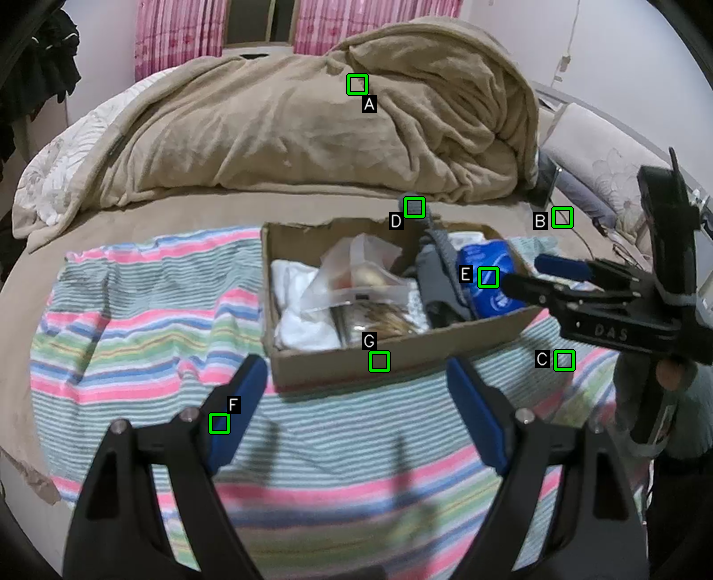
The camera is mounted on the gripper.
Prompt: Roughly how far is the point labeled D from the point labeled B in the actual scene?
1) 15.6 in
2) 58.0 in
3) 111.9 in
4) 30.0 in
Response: 4)

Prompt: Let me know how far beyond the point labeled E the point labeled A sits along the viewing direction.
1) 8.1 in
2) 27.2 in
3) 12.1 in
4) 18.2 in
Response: 1)

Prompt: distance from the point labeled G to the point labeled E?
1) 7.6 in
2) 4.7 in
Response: 2)

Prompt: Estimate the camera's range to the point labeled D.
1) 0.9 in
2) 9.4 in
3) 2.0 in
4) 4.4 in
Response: 2)

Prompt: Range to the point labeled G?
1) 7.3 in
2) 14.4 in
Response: 1)

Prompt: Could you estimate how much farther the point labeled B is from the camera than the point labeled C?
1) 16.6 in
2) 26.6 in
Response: 1)

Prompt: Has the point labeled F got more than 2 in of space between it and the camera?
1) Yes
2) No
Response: 1)

